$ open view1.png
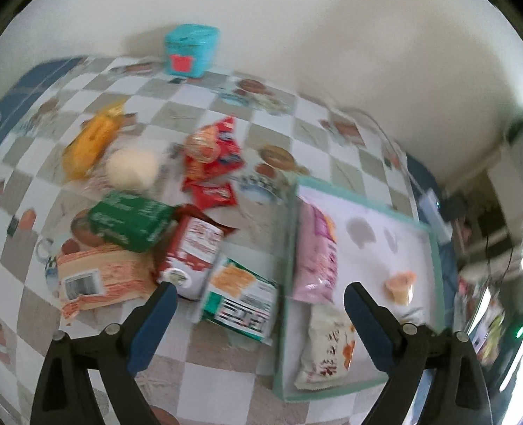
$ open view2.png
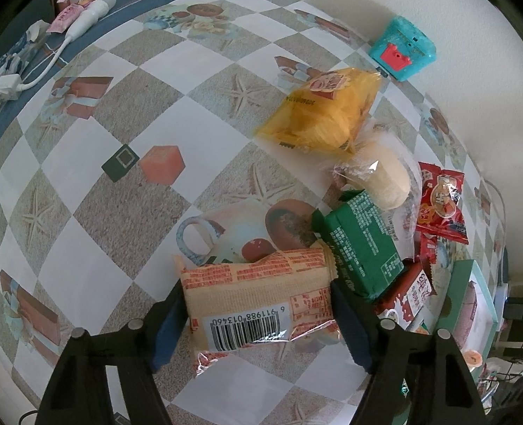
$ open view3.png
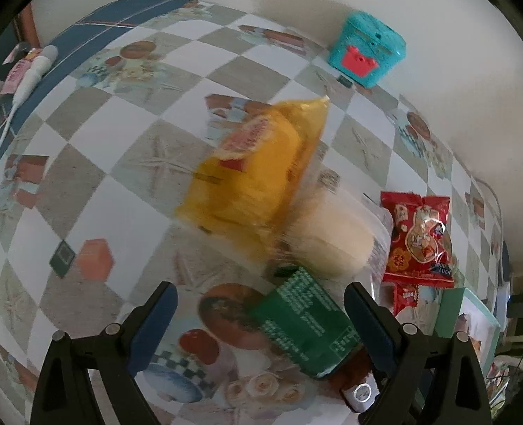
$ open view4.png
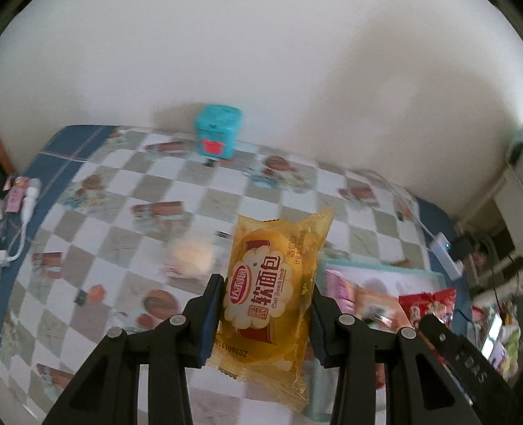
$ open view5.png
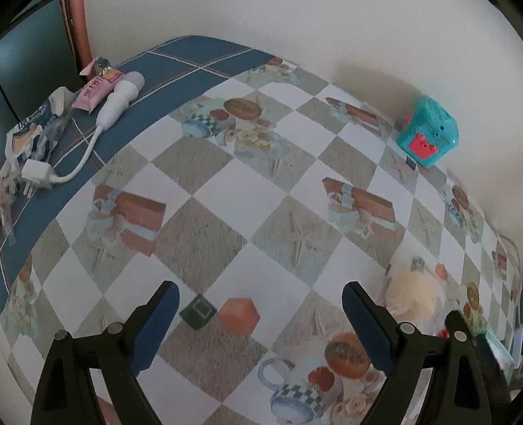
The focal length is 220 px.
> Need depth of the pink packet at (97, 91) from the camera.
0.221 m
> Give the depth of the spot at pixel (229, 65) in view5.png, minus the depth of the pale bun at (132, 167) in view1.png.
0.142 m
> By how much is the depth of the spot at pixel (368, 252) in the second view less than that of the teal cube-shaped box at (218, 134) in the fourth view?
0.243 m
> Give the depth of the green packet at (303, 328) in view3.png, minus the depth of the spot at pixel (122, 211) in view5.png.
-0.069 m
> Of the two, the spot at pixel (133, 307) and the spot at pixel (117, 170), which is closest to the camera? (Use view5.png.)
The spot at pixel (133, 307)
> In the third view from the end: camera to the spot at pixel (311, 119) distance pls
0.118 m
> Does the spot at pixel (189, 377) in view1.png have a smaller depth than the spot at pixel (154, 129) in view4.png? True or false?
True
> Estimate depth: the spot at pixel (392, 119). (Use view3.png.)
0.224 m
